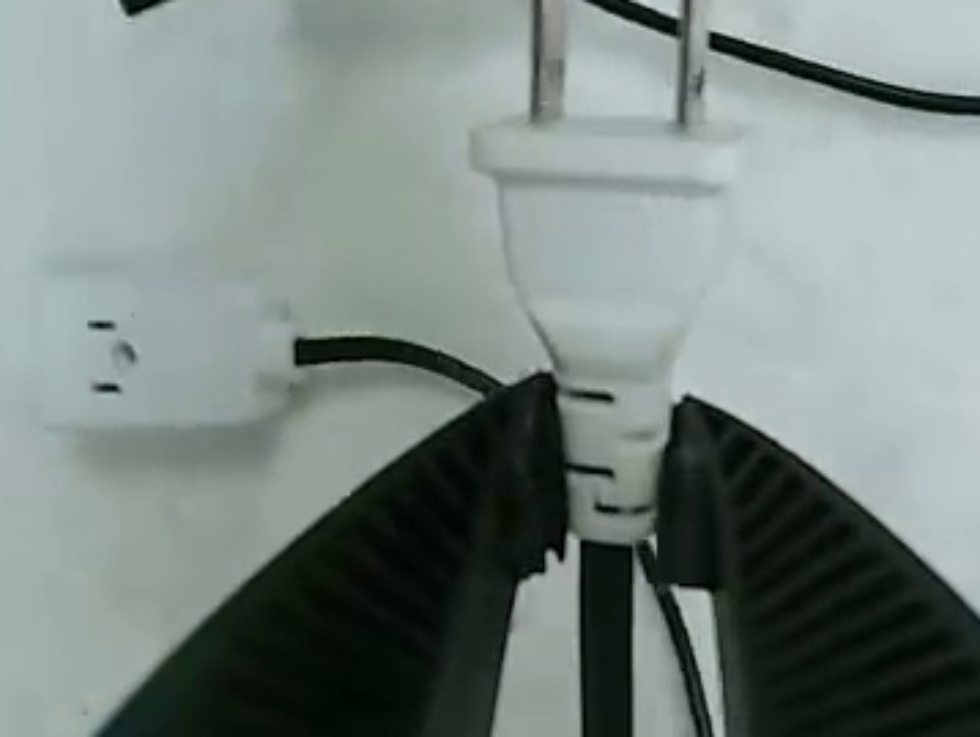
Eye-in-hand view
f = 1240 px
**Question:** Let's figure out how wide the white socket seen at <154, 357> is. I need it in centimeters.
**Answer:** Maybe 3.2 cm.

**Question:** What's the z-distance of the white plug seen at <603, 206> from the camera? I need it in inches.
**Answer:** It's roughly 4.7 in from the lens.

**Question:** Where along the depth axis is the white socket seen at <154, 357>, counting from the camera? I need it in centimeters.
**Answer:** 25.6 cm or so.

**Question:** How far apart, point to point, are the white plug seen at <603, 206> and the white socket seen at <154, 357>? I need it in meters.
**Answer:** Looks like 0.169 m.

